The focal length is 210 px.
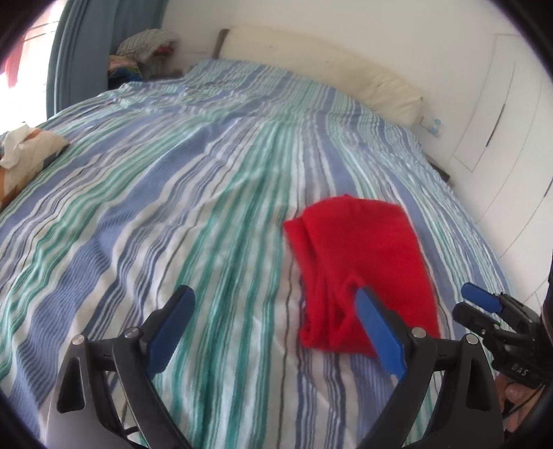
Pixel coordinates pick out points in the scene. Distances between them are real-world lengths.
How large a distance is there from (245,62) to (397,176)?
1.31 metres

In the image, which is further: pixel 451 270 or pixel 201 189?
pixel 451 270

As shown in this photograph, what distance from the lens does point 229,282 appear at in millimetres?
188

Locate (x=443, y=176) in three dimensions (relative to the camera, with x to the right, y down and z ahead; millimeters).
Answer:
(1443, -449, 1329)

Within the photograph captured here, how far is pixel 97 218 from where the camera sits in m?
0.19

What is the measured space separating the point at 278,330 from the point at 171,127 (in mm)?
463

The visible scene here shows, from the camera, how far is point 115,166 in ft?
0.86

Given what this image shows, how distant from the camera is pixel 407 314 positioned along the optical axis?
17.4 centimetres

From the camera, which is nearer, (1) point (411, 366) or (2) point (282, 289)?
(1) point (411, 366)

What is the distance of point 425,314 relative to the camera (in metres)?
0.17

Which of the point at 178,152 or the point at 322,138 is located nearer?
the point at 178,152

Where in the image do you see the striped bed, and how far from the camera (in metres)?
(207,207), 0.248 metres

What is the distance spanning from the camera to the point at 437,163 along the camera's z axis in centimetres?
152.0

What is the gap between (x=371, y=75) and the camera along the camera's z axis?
3.732 ft

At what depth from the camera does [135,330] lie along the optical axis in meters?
0.06

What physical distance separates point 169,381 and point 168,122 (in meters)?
0.52

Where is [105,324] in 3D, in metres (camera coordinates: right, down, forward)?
(-0.136, 0.077, 0.119)

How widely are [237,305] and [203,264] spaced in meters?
0.05

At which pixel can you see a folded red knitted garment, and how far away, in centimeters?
(363, 263), 21.9 centimeters
